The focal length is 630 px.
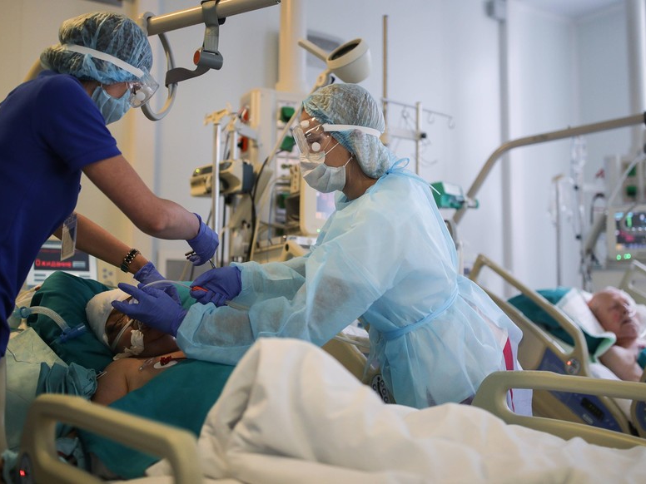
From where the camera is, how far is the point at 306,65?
5752 millimetres

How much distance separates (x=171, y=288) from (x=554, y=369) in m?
2.08

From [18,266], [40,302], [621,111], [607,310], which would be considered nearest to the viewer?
[18,266]

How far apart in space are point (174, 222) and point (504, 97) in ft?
21.4

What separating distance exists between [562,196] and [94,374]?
627cm

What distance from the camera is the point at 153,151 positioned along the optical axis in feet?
16.2

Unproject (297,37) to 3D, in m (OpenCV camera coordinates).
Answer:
(-0.20, -1.57, 4.88)

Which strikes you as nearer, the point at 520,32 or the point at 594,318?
the point at 594,318

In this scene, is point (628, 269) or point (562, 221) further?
point (562, 221)

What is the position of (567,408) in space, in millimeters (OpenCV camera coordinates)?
(1176, 804, 3084)

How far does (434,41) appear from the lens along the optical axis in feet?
22.2

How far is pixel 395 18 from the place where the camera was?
644cm

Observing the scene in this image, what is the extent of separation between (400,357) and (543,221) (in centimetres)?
623

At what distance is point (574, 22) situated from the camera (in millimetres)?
7946

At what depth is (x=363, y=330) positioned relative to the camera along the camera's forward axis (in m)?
2.76

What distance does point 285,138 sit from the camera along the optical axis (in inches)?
155

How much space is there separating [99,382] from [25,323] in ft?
1.51

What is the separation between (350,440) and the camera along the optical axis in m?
0.90

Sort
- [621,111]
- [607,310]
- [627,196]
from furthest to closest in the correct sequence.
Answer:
[621,111] → [627,196] → [607,310]

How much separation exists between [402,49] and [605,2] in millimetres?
2789

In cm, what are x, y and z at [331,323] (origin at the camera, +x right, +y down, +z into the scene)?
(2, 20, 155)

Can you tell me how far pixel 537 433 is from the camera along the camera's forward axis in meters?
1.24

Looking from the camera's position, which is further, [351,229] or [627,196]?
[627,196]
